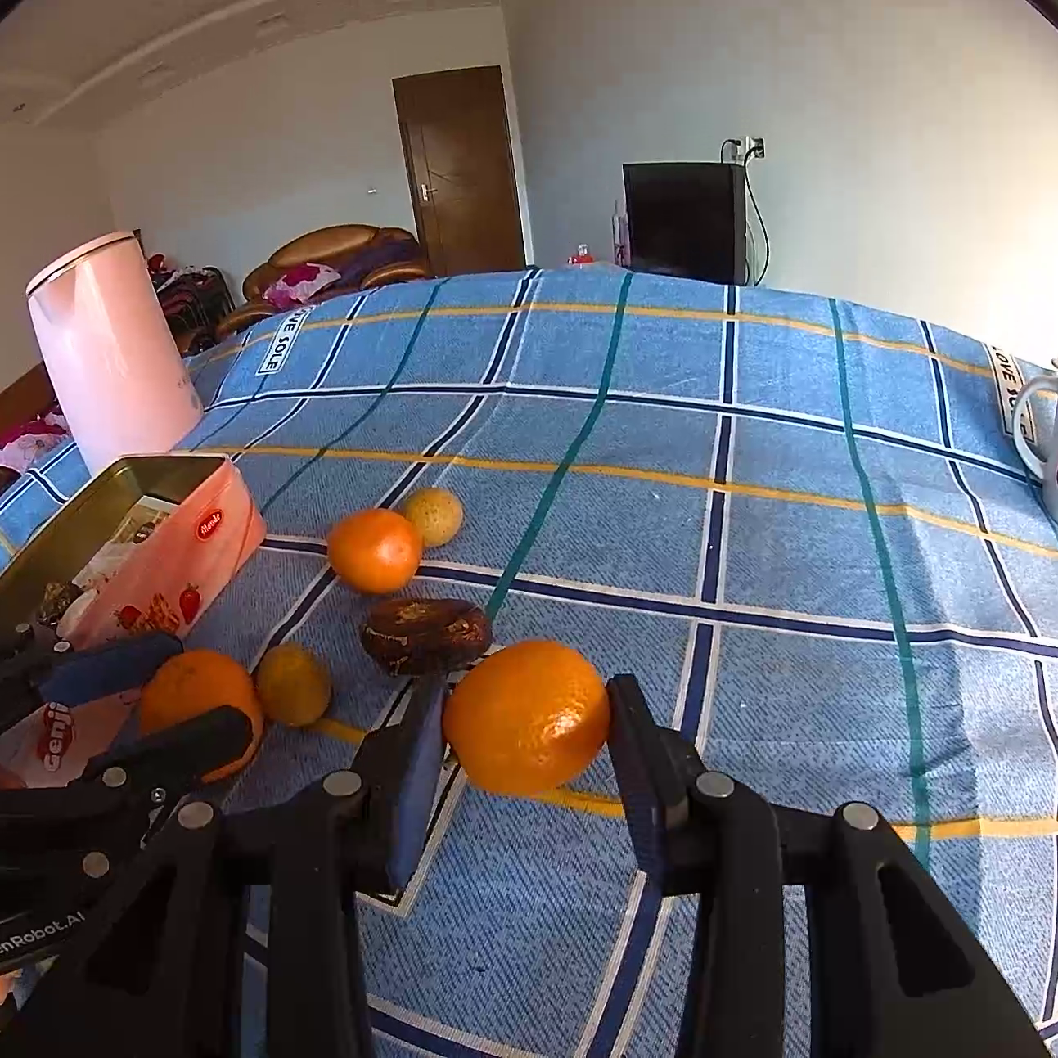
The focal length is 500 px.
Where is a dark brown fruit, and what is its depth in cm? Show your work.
Location: (410, 638)
Edges: (360, 635), (491, 639)
Size in the image = √((491 - 360)² + (639 - 635)²) = 131 px
Physical size ≈ 4.1 cm
Distance = focal length × physical size / size in the image = 500 × 4.1 / 131 = 15.6 cm
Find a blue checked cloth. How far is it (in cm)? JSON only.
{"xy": [773, 506], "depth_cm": 21.0}
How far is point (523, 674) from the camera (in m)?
0.109
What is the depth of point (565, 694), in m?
0.105
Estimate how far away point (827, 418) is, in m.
0.256
